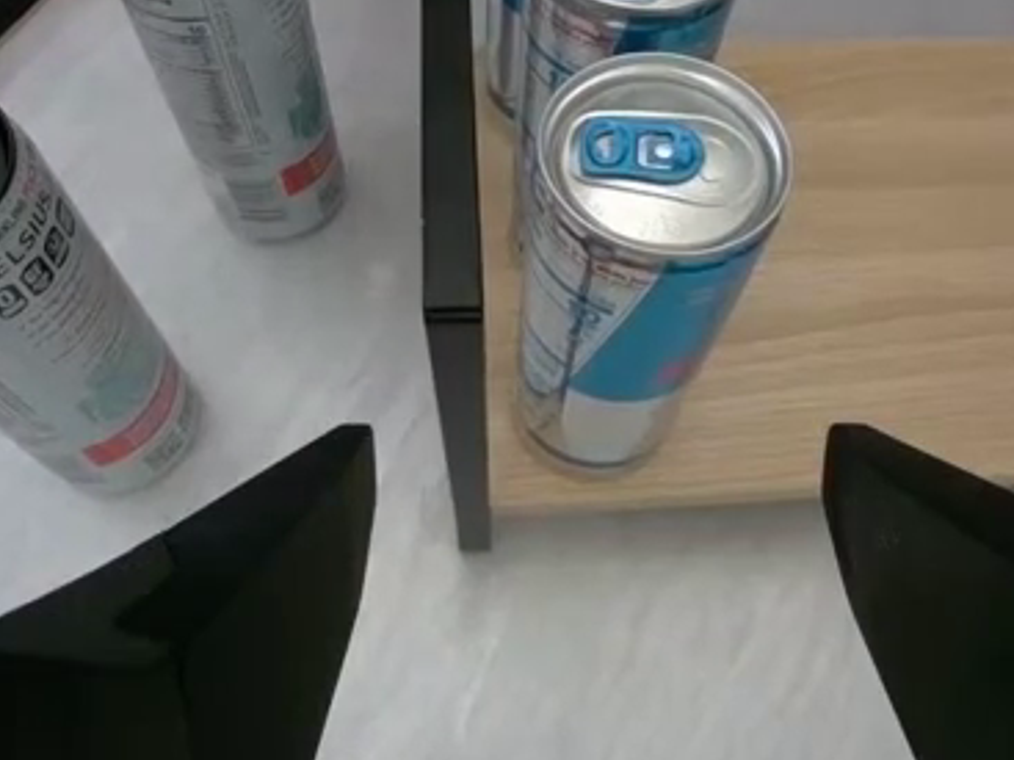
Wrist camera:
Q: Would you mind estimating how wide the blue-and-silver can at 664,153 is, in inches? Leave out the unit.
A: 2.0
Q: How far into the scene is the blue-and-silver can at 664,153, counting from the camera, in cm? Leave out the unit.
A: 18.1
